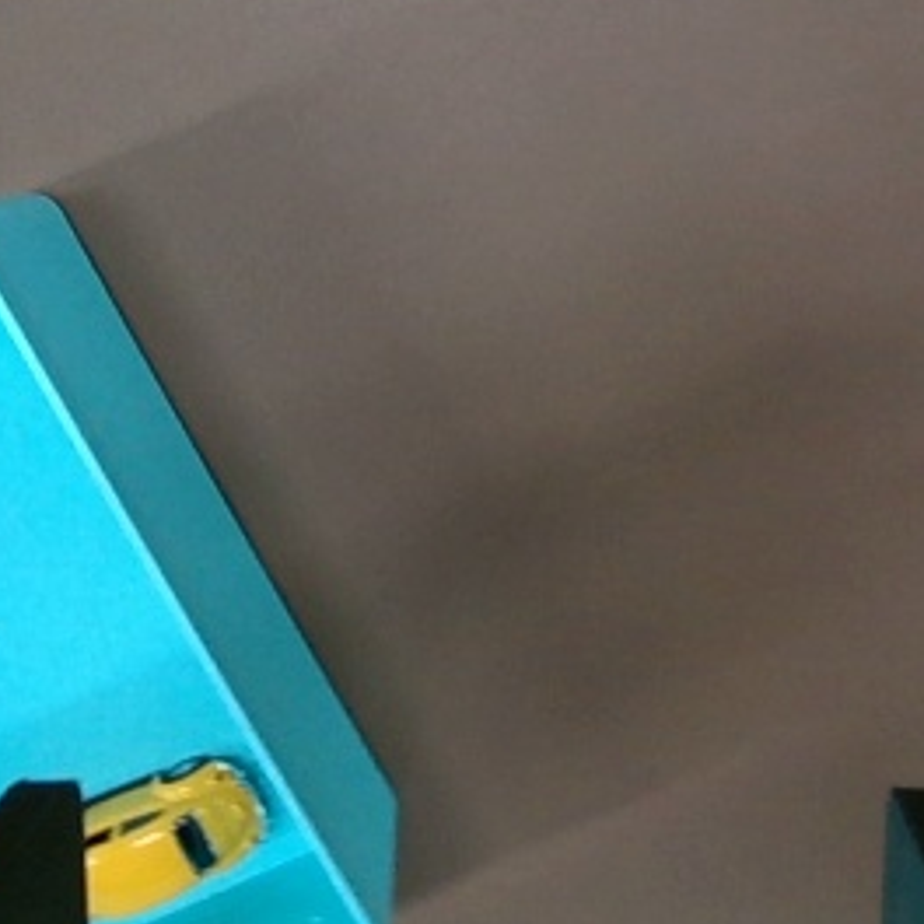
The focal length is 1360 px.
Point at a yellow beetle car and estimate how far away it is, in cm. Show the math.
Pixel: (173, 827)
Edge pixels: (143, 777), (188, 891)
Size in pixels = √((188 − 143)² + (891 − 777)²) = 123 px
Actual size ≈ 4.7 cm
Distance = focal length × actual size / size in pixels = 1360 × 4.7 / 123 = 52.0 cm
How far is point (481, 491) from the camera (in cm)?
53.9
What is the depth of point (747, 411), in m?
0.532
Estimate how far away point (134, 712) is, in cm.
55.0
